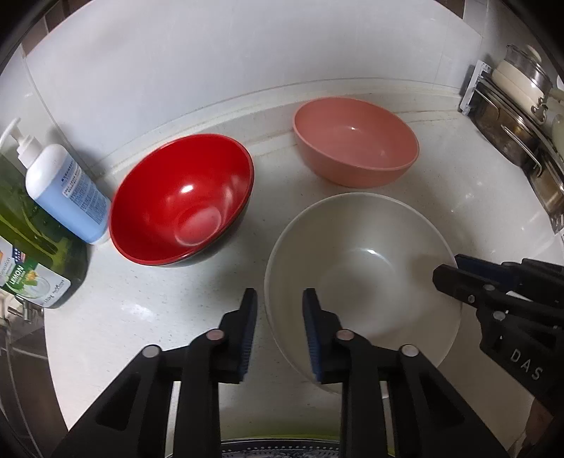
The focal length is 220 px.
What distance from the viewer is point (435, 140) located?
0.246 meters

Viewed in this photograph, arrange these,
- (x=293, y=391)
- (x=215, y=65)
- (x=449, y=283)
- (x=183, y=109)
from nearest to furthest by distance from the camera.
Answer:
(x=449, y=283) → (x=293, y=391) → (x=215, y=65) → (x=183, y=109)

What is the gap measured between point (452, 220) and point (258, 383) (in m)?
0.242

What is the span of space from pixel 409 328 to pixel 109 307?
259 millimetres

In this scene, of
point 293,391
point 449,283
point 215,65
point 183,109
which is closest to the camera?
point 449,283

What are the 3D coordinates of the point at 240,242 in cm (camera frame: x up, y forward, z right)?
(-0.3, 18.1, -3.3)

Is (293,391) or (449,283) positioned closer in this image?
(449,283)

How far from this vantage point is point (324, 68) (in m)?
0.196

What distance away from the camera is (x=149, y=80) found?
13.5 cm

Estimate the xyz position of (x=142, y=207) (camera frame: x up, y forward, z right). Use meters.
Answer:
(0.027, 0.157, -0.116)

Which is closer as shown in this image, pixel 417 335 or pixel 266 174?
pixel 417 335

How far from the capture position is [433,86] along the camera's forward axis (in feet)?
0.831

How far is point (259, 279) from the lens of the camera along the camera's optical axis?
0.165 metres

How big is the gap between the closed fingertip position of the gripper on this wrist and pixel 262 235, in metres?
0.066

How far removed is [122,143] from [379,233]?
0.872 feet

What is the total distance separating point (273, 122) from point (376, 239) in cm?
17.7

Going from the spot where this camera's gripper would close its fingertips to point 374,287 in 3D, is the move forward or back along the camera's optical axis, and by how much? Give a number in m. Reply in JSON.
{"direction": "forward", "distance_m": 0.025}

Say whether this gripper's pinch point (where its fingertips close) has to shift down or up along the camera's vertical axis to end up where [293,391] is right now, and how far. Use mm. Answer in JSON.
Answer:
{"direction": "down", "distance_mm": 71}

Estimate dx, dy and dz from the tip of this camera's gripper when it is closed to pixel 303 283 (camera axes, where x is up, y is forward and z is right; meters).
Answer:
(0.006, 0.010, 0.016)

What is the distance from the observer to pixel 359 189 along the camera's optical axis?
20.0cm

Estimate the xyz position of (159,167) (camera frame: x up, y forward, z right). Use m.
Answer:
(0.063, 0.161, -0.105)

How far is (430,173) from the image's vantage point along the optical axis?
0.695ft

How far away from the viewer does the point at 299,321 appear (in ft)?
0.403

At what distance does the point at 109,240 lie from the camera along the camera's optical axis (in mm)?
190

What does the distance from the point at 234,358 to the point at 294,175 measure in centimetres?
18.3

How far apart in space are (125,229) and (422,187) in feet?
0.951

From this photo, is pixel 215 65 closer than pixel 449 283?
No
